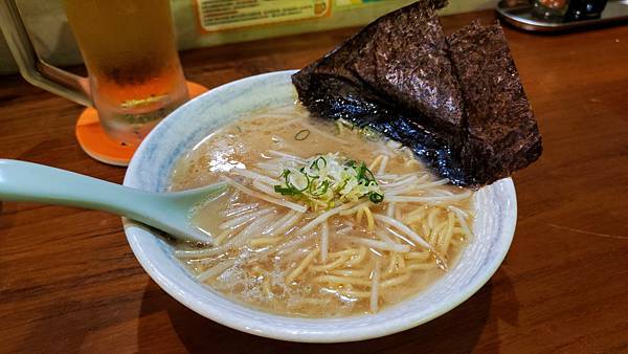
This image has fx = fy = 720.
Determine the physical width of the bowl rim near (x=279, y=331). 17.3 cm
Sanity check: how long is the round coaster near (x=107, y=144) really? 10.2 cm
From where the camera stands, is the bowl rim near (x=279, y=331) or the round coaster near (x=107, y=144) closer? the bowl rim
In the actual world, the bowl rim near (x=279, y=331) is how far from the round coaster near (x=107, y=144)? 26.1 cm
